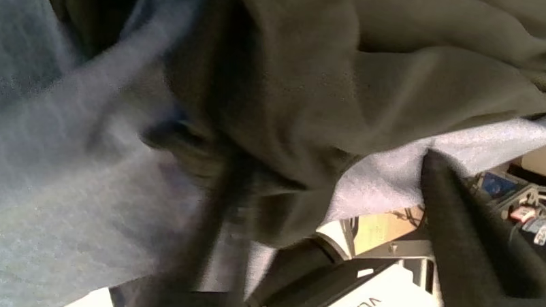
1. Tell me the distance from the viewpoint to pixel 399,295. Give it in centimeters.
43.3cm
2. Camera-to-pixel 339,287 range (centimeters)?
44.2cm
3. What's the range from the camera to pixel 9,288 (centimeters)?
15.7cm
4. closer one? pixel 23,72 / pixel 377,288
pixel 23,72
